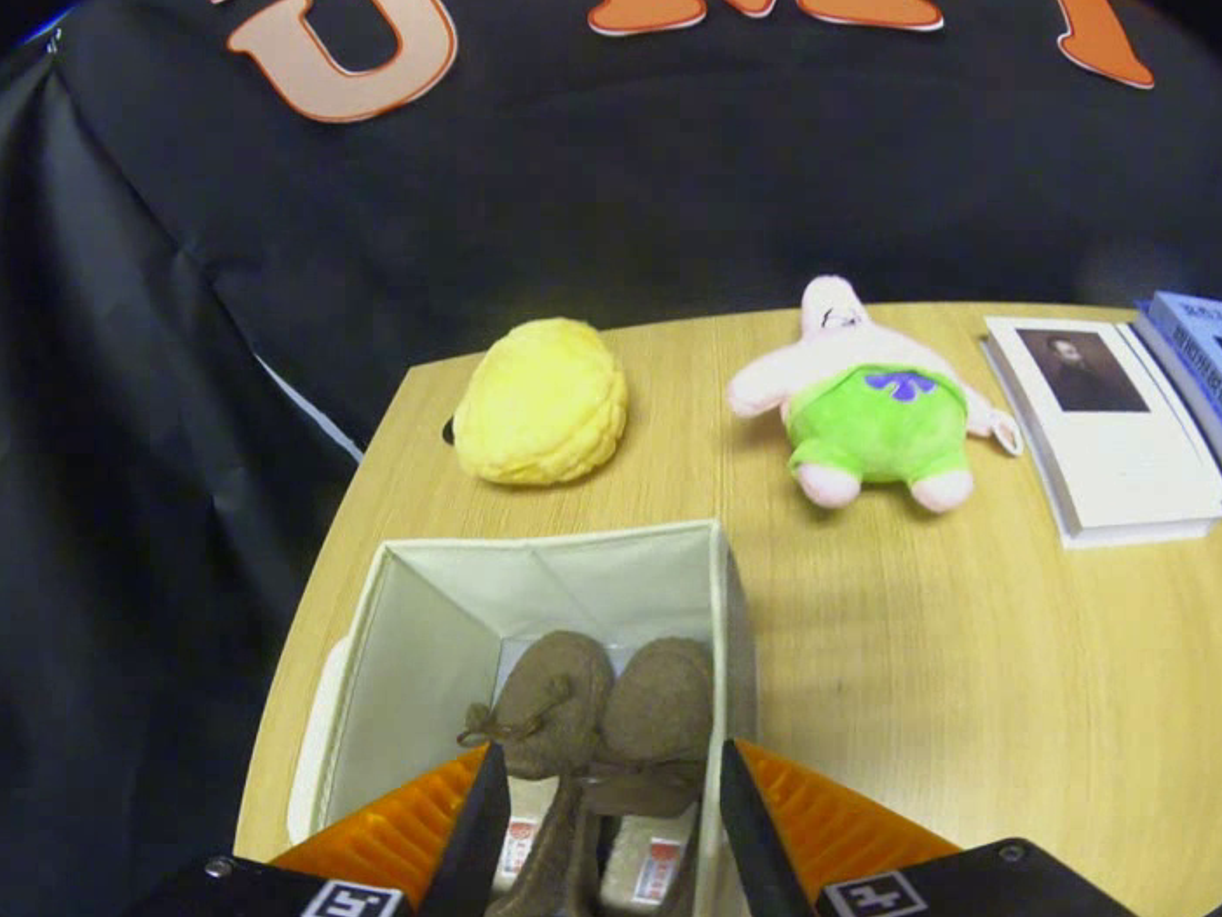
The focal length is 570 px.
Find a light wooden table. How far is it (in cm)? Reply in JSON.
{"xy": [1050, 687], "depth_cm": 28.8}
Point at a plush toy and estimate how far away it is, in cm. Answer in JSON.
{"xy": [872, 398], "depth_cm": 34.4}
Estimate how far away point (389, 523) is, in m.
0.57
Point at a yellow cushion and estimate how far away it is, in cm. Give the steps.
Position in the image: (543, 401)
Edges: (459, 402), (628, 402)
Apparent span = 628 − 459 = 169 px
True span ≈ 14.3 cm
Depth = focal length × true span / apparent span = 570 × 14.3 / 169 = 48.2 cm
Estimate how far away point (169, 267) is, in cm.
60.4
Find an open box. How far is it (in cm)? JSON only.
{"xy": [457, 611], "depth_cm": 35.5}
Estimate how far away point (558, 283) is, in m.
0.68
